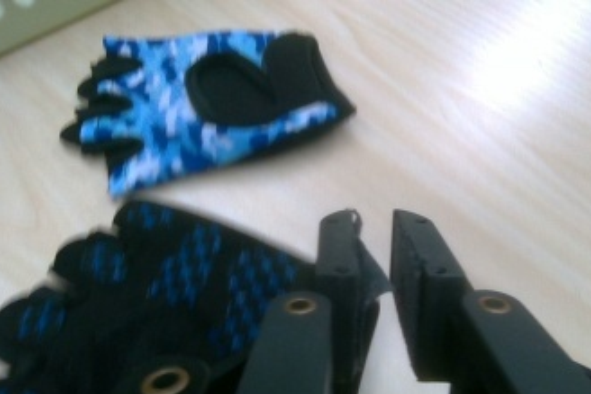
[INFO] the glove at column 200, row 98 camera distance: 7 inches
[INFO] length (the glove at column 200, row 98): 5 inches
